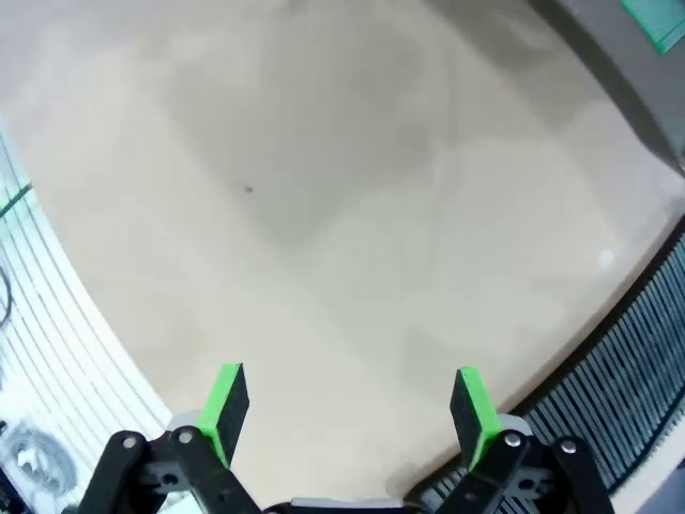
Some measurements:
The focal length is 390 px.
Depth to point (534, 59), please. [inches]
About 12.3 inches from the camera.
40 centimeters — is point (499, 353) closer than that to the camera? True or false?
True.
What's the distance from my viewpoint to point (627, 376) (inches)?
Depth: 11.5 inches.
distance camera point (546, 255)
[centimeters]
The depth is 31.2 centimeters.
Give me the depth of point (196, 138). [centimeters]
31.3 centimeters from the camera.
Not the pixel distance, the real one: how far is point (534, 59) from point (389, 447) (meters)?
About 0.399 meters apart.
